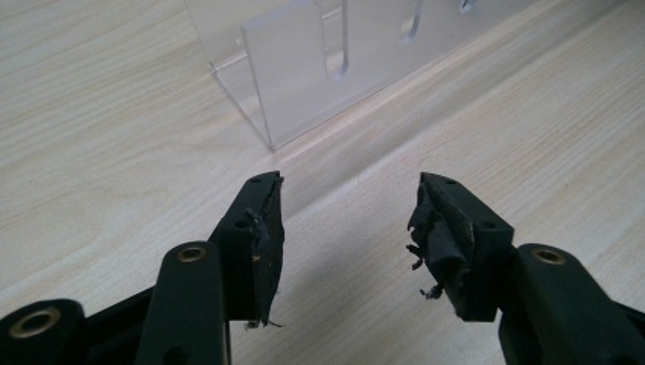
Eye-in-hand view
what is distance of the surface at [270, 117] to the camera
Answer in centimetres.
13.5 centimetres
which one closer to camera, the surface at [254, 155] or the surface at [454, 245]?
The surface at [454, 245]
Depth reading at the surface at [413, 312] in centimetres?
12.6 centimetres
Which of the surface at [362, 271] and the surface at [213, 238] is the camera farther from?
The surface at [362, 271]
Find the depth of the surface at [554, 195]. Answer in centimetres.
14.8 centimetres
